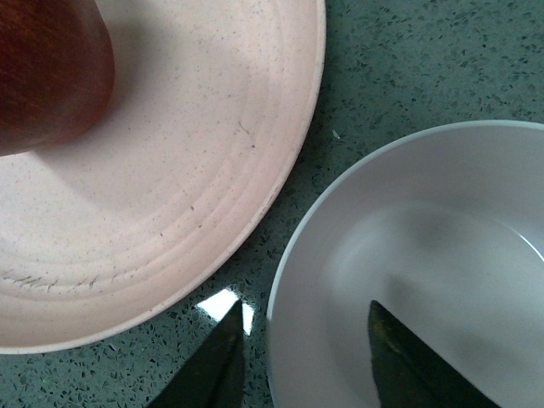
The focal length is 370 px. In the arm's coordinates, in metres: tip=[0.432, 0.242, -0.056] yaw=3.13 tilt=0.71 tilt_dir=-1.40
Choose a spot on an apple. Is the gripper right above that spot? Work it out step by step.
Apple: pixel (44, 71)
Where the gripper would land: (304, 304)
Offset right in the image ≈ -0.077 m
Offset up in the image ≈ 0.069 m
Image right, in the arm's axes = (cos(yaw), sin(yaw)) = (cos(3.13), sin(3.13)) = (-1.000, 0.012)
Image up, in the arm's axes = (-sin(yaw), cos(yaw)) = (-0.012, -1.000)
Move = offset right × image right + offset up × image up = -0.077 × (-1.000, 0.012) + 0.069 × (-0.012, -1.000) = (0.076, -0.070) m
Target = tip + move = (0.432, 0.242) + (0.076, -0.070) = (0.508, 0.172) m
Distance to move = √(0.076² + (-0.070)²) = 0.103 m
Lined up (within 0.02 m)? 0.103 ≥ 0.02, so no
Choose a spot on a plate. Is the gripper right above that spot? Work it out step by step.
Plate: pixel (96, 231)
Where the gripper would land: (304, 304)
Offset right in the image ≈ -0.088 m
Offset up in the image ≈ 0.028 m
Image right, in the arm's axes = (cos(yaw), sin(yaw)) = (cos(3.13), sin(3.13)) = (-1.000, 0.012)
Image up, in the arm's axes = (-sin(yaw), cos(yaw)) = (-0.012, -1.000)
Move = offset right × image right + offset up × image up = -0.088 × (-1.000, 0.012) + 0.028 × (-0.012, -1.000) = (0.088, -0.029) m
Target = tip + move = (0.432, 0.242) + (0.088, -0.029) = (0.520, 0.213) m
Distance to move = √(0.088² + (-0.029)²) = 0.093 m
Lined up (within 0.02 m)? 0.093 ≥ 0.02, so no
